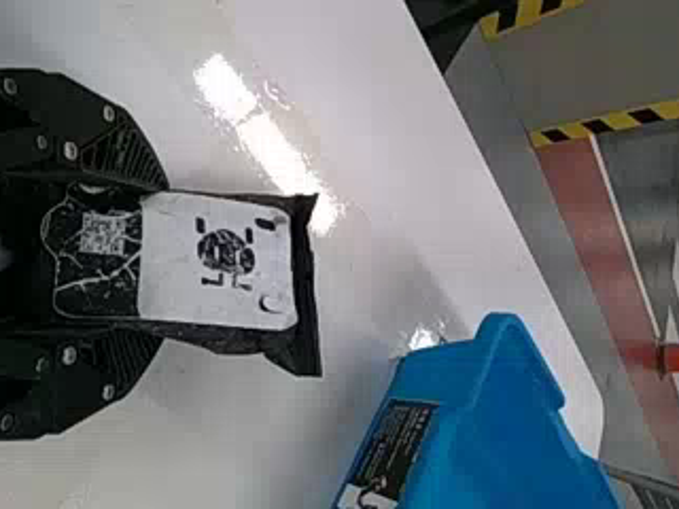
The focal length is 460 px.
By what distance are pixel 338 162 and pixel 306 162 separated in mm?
27

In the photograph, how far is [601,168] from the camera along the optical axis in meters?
3.364

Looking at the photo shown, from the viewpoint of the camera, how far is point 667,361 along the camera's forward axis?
14.482ft

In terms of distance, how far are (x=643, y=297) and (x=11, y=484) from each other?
4.715 meters

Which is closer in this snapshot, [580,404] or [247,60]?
[247,60]

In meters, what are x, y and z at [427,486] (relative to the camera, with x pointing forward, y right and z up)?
(0.225, 0.042, -0.113)

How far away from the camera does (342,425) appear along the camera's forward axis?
0.915 ft

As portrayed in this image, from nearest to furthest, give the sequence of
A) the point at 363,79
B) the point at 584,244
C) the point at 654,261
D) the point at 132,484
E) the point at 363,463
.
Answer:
1. the point at 132,484
2. the point at 363,463
3. the point at 363,79
4. the point at 584,244
5. the point at 654,261

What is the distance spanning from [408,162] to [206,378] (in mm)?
213

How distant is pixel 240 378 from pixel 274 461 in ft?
0.166

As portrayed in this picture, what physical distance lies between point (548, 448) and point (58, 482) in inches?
13.13

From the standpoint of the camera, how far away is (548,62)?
208.1 cm

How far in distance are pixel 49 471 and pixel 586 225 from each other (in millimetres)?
3372

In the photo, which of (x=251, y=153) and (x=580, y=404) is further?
(x=580, y=404)

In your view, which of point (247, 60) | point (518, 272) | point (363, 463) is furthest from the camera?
point (518, 272)

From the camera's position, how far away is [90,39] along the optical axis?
183 millimetres

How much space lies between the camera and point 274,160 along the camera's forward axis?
0.826 ft

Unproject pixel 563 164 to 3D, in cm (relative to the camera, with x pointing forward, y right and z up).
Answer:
(280.9, 133.0, 54.0)

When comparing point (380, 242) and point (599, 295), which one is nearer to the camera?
point (380, 242)

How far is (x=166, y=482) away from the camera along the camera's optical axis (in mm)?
197

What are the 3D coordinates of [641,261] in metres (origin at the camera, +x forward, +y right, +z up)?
(4.029, 2.559, -0.063)

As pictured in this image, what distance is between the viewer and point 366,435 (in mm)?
291

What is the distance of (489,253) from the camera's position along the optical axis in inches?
16.71
